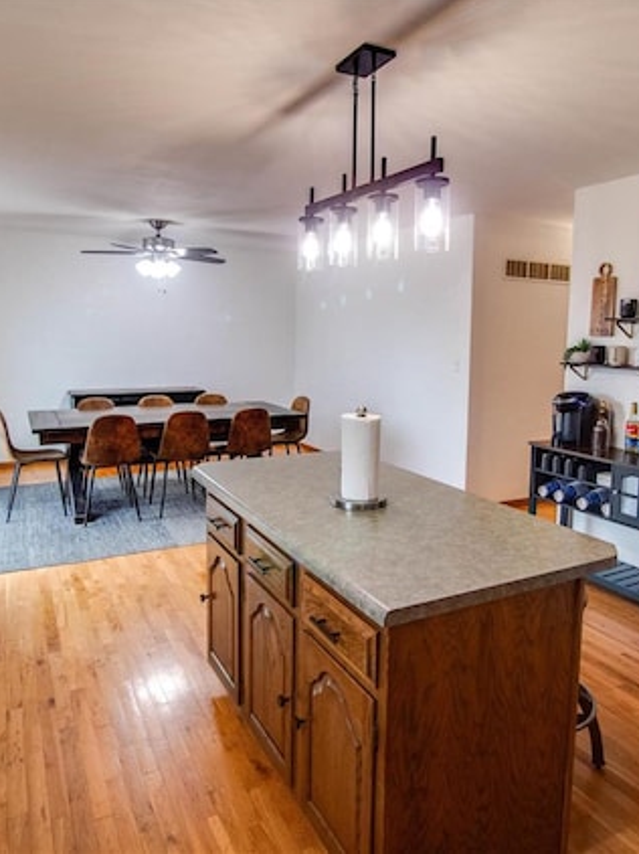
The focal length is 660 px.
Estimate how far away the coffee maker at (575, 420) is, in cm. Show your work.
Edges: (576, 390), (576, 450)
Real size ≈ 36.6 cm
Size in the image = 450 - 390 = 60 px
Depth = focal length * real size / size in the image = 660 * 36.6 / 60 = 402.6 cm
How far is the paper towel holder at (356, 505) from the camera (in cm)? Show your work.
Edges: (333, 504), (386, 505)
Real size ≈ 17.2 cm
Size in the image = sqrt((386 - 333)^2 + (505 - 504)^2) = 53 px
Depth = focal length * real size / size in the image = 660 * 17.2 / 53 = 214.2 cm
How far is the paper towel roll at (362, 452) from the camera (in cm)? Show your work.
Edges: (361, 412), (358, 503)
Real size ≈ 28.8 cm
Size in the image = sqrt((361 - 358)^2 + (503 - 412)^2) = 91 px
Depth = focal length * real size / size in the image = 660 * 28.8 / 91 = 208.9 cm
